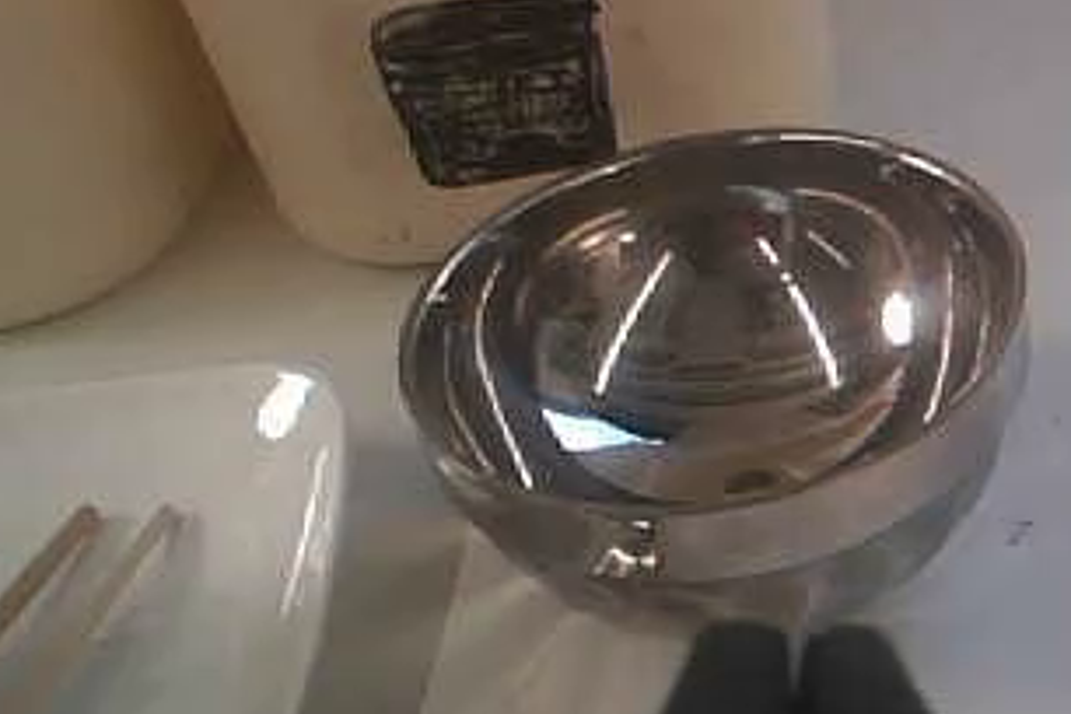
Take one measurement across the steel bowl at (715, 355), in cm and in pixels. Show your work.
Real span ~ 12.1 cm
Opposite edges: (400, 374), (1020, 374)
Apparent span = 1020 - 400 = 620 px
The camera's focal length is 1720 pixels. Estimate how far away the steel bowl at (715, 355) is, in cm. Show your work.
Distance from the camera = focal length * real span / apparent span = 1720 * 12.1 / 620 = 33.6 cm
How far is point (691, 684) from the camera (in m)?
0.105
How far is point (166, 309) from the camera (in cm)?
49.2
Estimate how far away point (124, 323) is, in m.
0.488
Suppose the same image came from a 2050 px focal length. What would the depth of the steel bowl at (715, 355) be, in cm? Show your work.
Distance from the camera = focal length * real span / apparent span = 2050 * 12.1 / 620 = 40.0 cm
